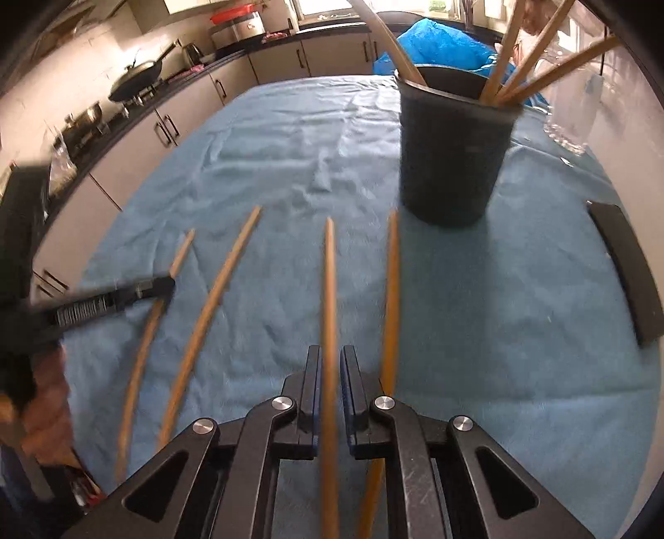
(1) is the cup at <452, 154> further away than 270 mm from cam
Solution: no
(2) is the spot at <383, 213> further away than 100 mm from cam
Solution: yes
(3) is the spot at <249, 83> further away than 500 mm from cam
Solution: yes
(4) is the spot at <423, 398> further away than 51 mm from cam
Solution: yes
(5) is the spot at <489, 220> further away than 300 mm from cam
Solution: no
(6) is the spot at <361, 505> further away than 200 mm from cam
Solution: no
